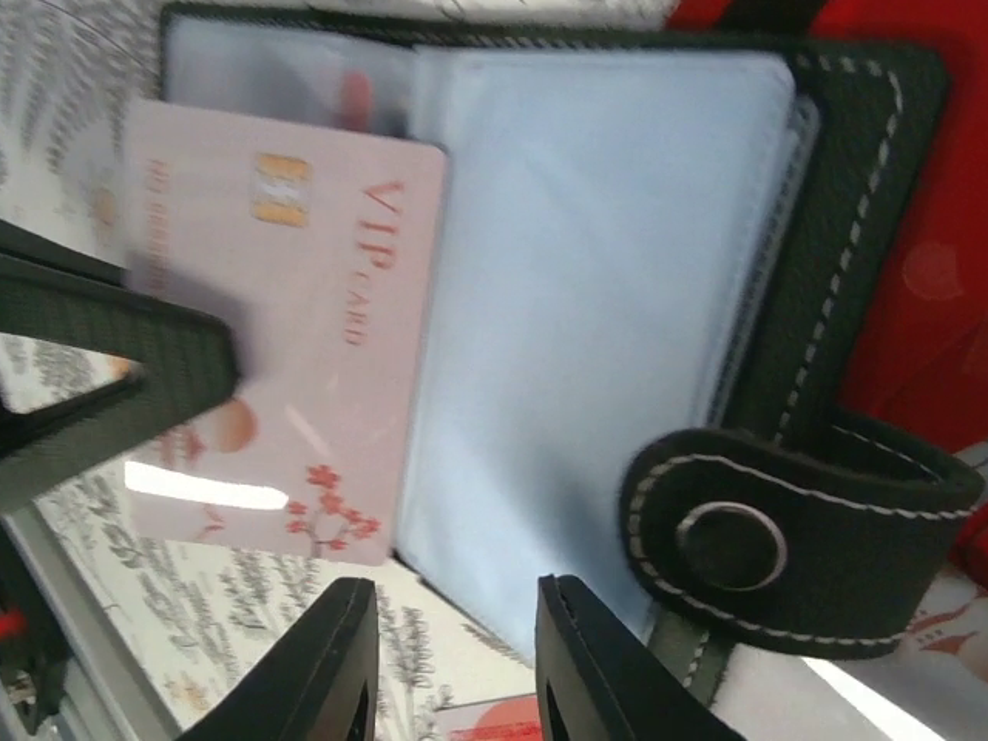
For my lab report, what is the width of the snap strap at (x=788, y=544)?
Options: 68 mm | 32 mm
32 mm
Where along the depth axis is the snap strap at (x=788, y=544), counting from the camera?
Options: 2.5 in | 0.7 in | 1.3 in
2.5 in
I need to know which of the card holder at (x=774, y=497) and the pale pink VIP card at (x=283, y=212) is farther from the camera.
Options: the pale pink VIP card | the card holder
the pale pink VIP card
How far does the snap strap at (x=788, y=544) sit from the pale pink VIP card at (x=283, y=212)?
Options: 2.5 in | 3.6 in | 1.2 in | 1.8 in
3.6 in
